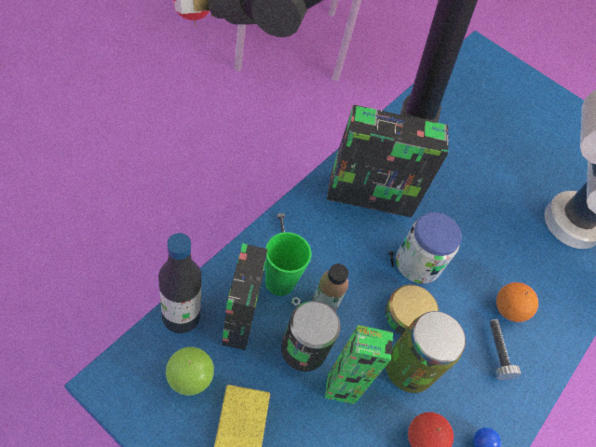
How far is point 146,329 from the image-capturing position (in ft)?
3.093

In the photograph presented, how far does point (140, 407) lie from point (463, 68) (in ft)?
3.299

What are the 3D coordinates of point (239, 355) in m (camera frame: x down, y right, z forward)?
(0.206, -0.091, 0.943)

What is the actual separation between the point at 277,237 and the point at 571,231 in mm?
573

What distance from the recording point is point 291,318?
87.2 cm

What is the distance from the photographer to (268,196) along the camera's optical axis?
2009 mm

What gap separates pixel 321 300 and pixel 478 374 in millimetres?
285

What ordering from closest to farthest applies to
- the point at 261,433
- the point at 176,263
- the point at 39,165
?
the point at 176,263 → the point at 261,433 → the point at 39,165

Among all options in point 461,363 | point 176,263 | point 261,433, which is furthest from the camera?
point 461,363

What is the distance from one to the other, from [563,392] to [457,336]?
3.749ft

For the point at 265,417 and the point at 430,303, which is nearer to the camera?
the point at 265,417

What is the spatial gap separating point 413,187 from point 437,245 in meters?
0.132

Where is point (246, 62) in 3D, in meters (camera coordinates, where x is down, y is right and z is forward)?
(-0.618, -0.199, 2.325)

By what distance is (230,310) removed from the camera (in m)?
0.833

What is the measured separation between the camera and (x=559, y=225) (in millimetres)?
1138

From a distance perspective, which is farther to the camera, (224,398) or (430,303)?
(430,303)

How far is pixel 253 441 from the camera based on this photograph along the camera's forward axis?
85.4cm

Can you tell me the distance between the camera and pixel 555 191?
4.018ft

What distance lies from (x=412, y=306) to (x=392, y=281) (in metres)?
0.074

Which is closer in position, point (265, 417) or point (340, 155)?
point (265, 417)

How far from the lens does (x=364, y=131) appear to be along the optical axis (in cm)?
97.0

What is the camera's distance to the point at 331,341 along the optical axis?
86.1 cm

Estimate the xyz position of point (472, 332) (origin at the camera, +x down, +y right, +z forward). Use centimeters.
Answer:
(18.6, 29.6, 102.5)
